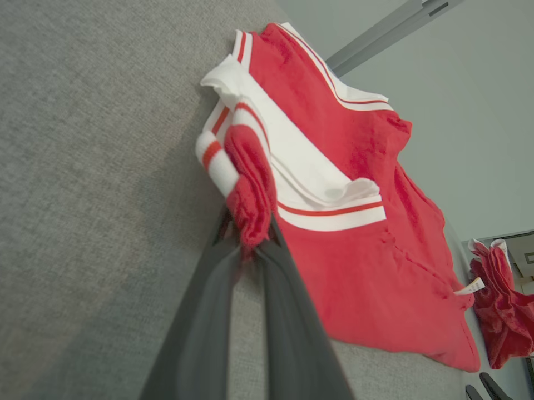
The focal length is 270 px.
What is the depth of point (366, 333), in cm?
16.5
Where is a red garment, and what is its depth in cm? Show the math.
Location: (508, 310)
Opposite edges: (491, 247), (523, 356)
Apparent size = √((523 − 491)² + (356 − 247)²) = 114 px
True size ≈ 16.1 cm
Depth = focal length × true size ÷ apparent size = 270 × 16.1 ÷ 114 = 38.1 cm
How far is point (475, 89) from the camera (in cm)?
59.4
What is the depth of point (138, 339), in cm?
9.6
